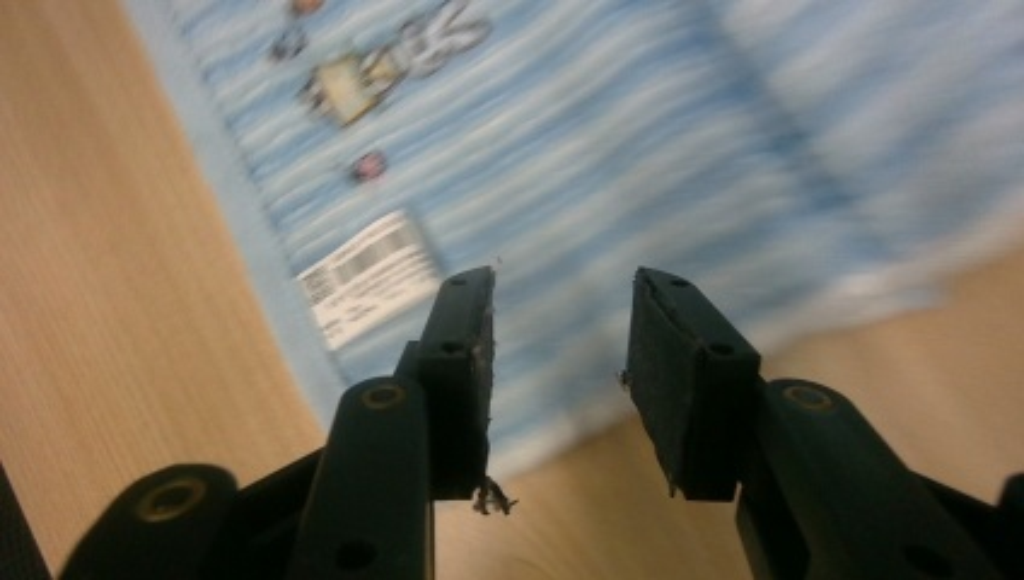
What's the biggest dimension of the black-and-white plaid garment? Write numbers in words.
not in view
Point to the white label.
<363, 283>
